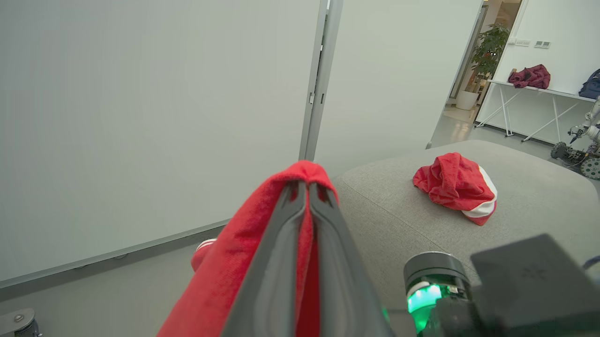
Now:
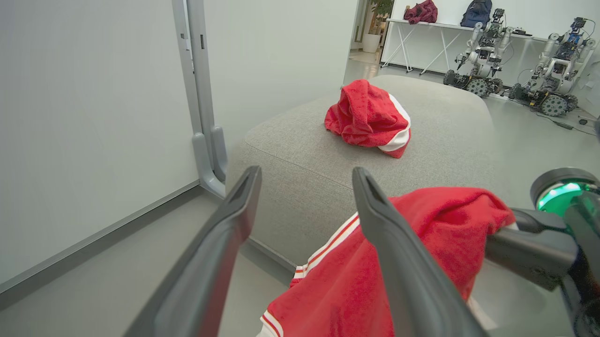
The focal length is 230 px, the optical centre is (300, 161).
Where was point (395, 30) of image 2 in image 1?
[497, 92]
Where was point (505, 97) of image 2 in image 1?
out of view
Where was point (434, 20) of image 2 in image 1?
[545, 86]
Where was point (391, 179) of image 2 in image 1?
[470, 242]
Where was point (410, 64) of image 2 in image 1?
[511, 128]
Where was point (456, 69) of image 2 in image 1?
[569, 142]
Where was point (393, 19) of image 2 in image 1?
[496, 81]
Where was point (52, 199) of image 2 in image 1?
[200, 191]
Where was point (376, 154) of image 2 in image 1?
[459, 217]
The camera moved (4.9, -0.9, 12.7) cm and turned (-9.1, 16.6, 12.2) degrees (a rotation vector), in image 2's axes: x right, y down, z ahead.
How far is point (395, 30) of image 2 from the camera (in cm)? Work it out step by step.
In image 1: (497, 92)
Lens distortion: too large to triangulate
Estimated depth ≈ 350.6 cm
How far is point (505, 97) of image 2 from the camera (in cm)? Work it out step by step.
In image 1: out of view, so can't triangulate
Estimated depth ≈ 263.1 cm
